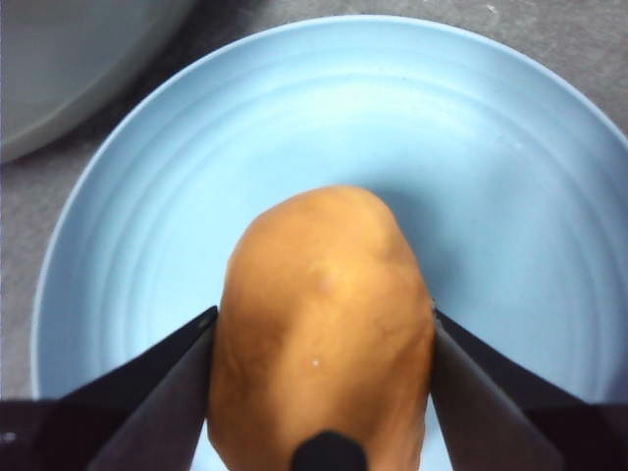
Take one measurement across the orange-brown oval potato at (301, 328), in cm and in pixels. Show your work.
Real span: about 5.3 cm
Edges: (216, 328), (433, 328)
Span in pixels = 433 - 216 = 217 px
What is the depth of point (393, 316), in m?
0.10
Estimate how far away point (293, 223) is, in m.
0.11
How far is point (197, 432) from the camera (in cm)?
11.2
